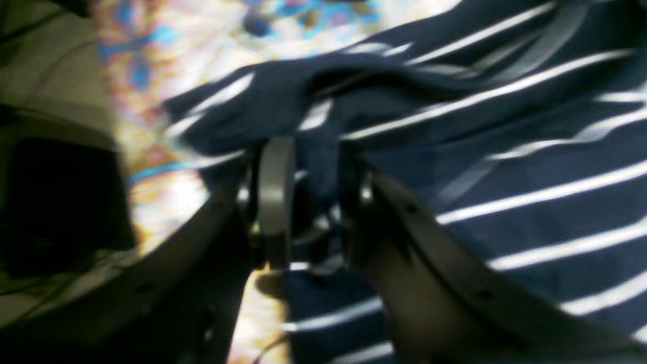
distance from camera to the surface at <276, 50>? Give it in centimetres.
17.6 centimetres

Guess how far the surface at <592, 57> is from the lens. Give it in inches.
6.6 inches

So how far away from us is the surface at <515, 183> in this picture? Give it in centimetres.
16.7 centimetres

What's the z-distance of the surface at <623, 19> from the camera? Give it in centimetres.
16.8 centimetres

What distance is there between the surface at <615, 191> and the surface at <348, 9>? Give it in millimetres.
177 millimetres

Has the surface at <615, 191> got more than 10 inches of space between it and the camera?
no

